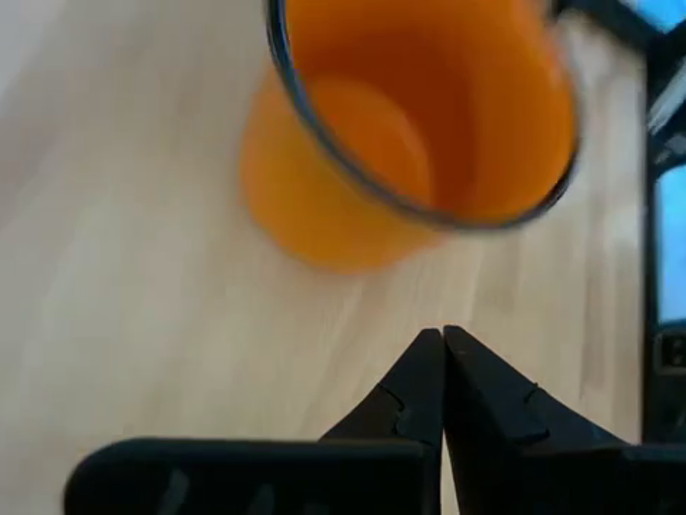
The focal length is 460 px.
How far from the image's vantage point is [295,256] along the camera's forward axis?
207mm

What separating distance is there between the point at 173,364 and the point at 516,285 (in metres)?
0.353

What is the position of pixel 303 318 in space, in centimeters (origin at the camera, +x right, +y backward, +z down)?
(-1.6, -20.1, 2.6)

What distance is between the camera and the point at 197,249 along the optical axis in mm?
191

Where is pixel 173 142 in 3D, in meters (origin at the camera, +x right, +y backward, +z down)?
(-0.069, -0.198, -0.047)

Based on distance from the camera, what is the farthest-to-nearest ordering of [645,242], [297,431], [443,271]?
[645,242], [443,271], [297,431]

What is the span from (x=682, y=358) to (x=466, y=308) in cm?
26.1

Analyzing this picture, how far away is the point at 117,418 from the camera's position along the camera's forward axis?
168 mm

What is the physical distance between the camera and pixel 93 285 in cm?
17.5

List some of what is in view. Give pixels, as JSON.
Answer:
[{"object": "orange mug", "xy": [400, 129]}]

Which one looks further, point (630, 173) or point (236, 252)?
point (630, 173)

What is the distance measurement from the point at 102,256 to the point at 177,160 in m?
0.048

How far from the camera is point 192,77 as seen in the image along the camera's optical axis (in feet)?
0.682

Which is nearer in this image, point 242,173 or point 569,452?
point 569,452

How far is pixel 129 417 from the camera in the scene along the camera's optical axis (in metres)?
0.169

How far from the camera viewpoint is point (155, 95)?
0.656ft

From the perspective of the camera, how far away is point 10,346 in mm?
162

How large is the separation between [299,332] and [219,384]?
0.037 m
